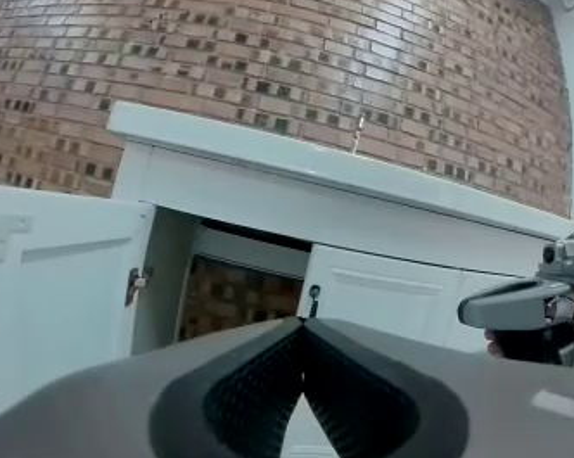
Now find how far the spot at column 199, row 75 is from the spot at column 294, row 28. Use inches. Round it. 16 inches
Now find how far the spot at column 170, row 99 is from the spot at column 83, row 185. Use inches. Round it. 18 inches
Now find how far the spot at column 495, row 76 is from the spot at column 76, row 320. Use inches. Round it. 65 inches
